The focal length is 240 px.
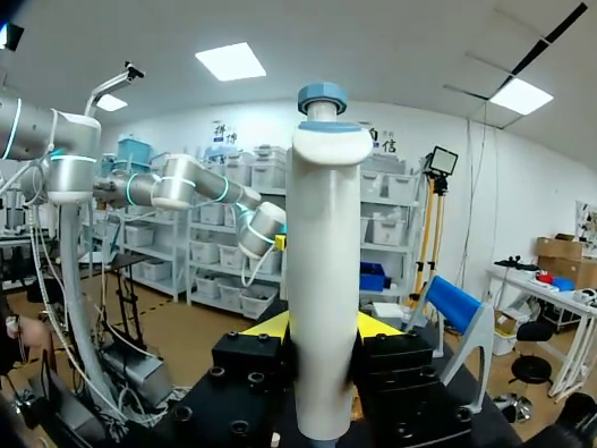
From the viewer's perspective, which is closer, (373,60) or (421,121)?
(373,60)

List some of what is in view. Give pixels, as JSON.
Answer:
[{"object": "pipette", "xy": [322, 246]}]

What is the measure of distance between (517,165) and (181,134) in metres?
4.847

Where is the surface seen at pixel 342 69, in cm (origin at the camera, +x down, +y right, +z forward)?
(-155.9, 40.4, 202.4)

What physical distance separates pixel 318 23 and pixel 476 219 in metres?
2.707

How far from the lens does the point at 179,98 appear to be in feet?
9.118

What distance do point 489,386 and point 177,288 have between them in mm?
3309

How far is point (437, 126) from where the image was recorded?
94.57 inches

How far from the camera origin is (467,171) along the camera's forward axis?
7.649ft

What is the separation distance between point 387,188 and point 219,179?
1.684m

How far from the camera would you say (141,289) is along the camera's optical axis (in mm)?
2622

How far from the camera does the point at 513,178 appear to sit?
7.131 feet

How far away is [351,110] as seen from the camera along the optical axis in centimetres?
262.0

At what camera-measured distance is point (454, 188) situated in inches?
93.35

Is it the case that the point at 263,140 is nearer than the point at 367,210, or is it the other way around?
the point at 367,210

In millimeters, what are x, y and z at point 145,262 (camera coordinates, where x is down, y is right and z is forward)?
(504, -2085, 2728)

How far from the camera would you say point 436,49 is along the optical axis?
4.380 ft

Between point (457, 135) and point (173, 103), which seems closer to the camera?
point (457, 135)
